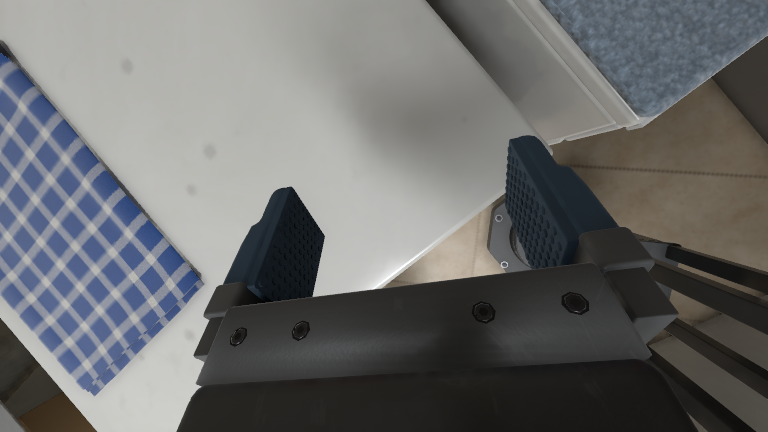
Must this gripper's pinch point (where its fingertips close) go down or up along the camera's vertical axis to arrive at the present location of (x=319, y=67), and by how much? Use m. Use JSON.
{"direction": "up", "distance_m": 0.114}

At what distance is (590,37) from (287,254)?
0.231 metres

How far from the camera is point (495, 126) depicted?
8.39 inches

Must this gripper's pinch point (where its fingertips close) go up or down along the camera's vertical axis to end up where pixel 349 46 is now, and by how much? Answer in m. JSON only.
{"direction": "up", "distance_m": 0.128}

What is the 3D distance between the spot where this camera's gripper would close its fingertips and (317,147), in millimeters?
137

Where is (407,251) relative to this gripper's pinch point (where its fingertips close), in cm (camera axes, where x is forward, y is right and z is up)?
(10.9, 1.2, -4.1)

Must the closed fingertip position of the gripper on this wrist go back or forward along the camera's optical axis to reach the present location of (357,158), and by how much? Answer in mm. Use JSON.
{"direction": "forward", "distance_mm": 105}

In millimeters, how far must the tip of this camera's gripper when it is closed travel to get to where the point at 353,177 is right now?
116

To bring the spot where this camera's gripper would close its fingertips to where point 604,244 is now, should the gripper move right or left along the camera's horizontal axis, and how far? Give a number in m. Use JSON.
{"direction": "right", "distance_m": 0.046}

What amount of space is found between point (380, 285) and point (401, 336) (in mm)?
193

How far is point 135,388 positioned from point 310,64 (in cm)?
41.0

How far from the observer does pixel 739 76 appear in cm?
79.8

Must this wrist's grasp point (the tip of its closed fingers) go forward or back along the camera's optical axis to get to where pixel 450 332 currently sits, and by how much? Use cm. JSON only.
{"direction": "back", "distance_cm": 7.3}

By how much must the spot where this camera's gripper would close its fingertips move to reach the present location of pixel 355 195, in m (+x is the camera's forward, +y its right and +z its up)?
(0.110, -0.033, 0.008)

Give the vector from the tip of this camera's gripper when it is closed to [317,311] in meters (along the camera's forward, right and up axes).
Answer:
(-0.061, -0.025, -0.034)

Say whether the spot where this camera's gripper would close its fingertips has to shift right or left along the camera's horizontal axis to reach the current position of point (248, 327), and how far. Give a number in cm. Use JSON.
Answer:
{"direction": "left", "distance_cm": 4.4}

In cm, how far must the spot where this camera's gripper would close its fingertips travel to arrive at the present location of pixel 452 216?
11.0

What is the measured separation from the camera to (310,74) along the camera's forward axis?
232 millimetres

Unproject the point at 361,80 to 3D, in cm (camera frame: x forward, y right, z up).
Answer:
(22.5, -1.8, 11.1)

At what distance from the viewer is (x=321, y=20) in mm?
224
